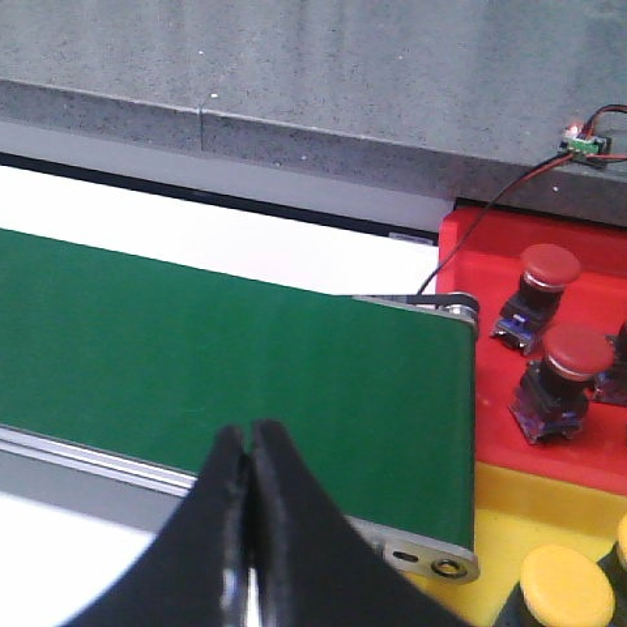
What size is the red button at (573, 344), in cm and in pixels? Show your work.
Actual span: about 3.5 cm
Edge pixels: (560, 324), (593, 374)
Apparent span = sqrt((593 - 560)^2 + (374 - 324)^2) = 60 px
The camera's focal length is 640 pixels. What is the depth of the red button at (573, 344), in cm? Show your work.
Depth = focal length * actual span / apparent span = 640 * 3.5 / 60 = 37.3 cm
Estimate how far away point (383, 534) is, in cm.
29.9
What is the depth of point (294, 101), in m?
0.547
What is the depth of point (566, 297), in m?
0.517
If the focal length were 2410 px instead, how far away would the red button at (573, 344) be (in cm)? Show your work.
Depth = focal length * actual span / apparent span = 2410 * 3.5 / 60 = 140.6 cm
